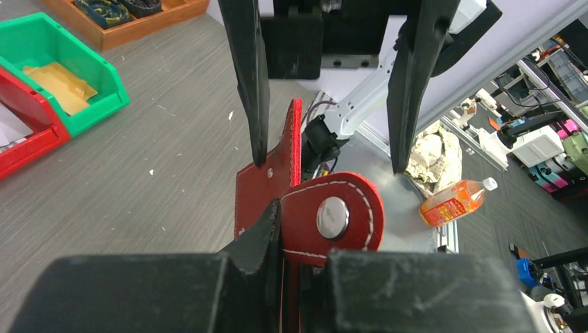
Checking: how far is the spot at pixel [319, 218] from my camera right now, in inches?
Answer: Its depth is about 3.6 in.
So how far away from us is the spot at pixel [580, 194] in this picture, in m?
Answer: Close to 4.133 m.
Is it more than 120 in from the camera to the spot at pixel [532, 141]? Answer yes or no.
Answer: Yes
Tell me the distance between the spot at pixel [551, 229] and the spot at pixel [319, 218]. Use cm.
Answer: Around 508.0 cm, point to point.
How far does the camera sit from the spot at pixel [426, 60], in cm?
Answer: Its depth is about 15.9 cm.
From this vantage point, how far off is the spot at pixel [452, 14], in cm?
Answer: It's about 15.3 cm away.
